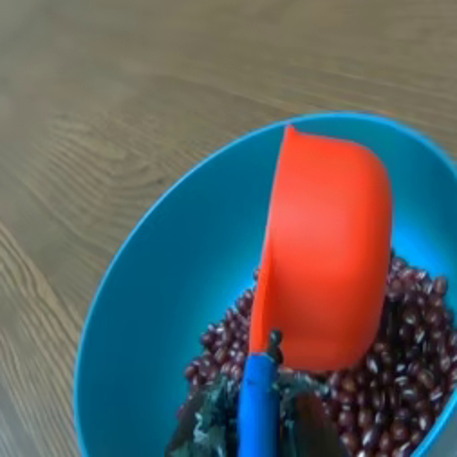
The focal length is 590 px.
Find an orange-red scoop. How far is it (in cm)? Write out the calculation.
Location: (329, 212)
Endpoints: (307, 368), (344, 142)
Size in pixels = sqrt((344 - 307)^2 + (368 - 142)^2) = 229 px
Physical size: about 6.0 cm
Depth = focal length * physical size / size in pixels = 590 * 6.0 / 229 = 15.5 cm
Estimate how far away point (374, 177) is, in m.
0.151
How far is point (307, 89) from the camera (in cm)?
44.9
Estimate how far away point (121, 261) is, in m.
0.265
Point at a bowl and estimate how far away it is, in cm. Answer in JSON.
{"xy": [177, 277], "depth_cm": 28.2}
